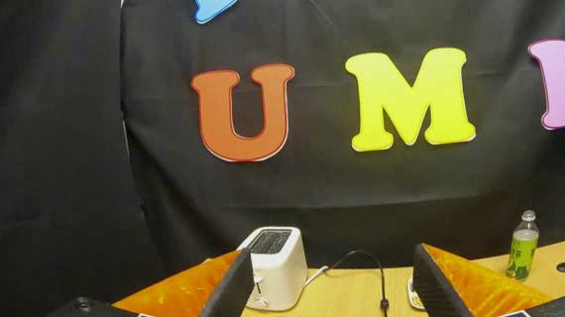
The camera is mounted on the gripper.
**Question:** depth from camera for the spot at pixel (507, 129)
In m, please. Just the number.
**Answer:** 0.669

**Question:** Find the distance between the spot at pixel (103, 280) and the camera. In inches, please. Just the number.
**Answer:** 30.8

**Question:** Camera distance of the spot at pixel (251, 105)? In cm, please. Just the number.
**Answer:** 85.2

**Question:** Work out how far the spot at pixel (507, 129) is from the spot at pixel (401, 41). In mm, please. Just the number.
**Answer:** 389

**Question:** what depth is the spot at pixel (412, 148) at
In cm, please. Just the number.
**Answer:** 75.3

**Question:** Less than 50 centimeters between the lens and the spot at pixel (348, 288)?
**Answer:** no

